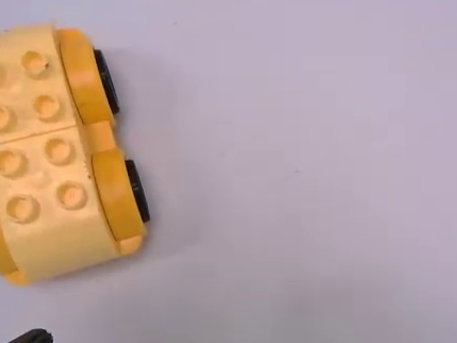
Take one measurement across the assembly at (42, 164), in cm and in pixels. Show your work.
Real size ~ 8.8 cm
Opposite edges: (5, 31), (73, 270)
Size in the image = sqrt((73 - 5)**2 + (270 - 31)**2) = 248 px
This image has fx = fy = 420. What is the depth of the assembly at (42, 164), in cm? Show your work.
Depth = focal length * real size / size in the image = 420 * 8.8 / 248 = 14.9 cm
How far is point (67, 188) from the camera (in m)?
0.141
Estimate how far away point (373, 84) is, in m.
0.211
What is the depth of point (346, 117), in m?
0.206
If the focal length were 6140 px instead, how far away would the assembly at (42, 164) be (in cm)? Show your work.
Depth = focal length * real size / size in the image = 6140 * 8.8 / 248 = 217.9 cm
